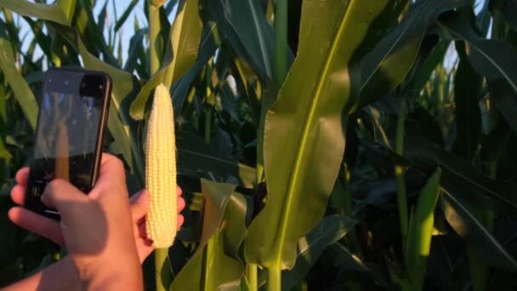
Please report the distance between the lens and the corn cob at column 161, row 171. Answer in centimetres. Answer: Approx. 100.0 centimetres
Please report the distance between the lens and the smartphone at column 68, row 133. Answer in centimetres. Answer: Approx. 101.9 centimetres
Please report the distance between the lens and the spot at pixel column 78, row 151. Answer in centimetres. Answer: Approx. 100.7 centimetres
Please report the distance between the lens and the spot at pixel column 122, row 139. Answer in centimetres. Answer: Approx. 120.5 centimetres
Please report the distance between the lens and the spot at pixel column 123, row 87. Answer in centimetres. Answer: Approx. 121.1 centimetres
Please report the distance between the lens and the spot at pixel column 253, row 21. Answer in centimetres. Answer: Approx. 123.5 centimetres
